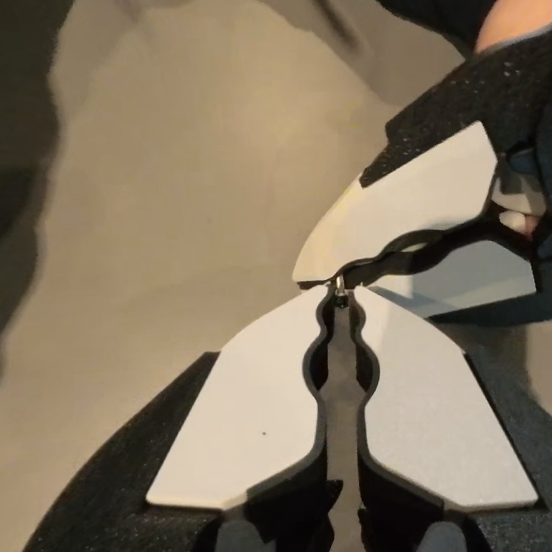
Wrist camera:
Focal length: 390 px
<question>Not the pixel distance, the real one: how far is the spot at 36,161 from the spot at 241,440?
(A) 42.5cm (B) 173.1cm (C) 85.8cm (D) 21.1cm</question>
<answer>D</answer>
<question>Distance from the spot at 33,86 to the spot at 180,196?
(A) 14.2cm (B) 10.1cm</question>
<answer>B</answer>
<question>How far into the scene is the spot at 180,196, counting from the camera?
(A) 10.3cm (B) 21.2cm (C) 5.0cm (D) 2.4cm</question>
<answer>B</answer>
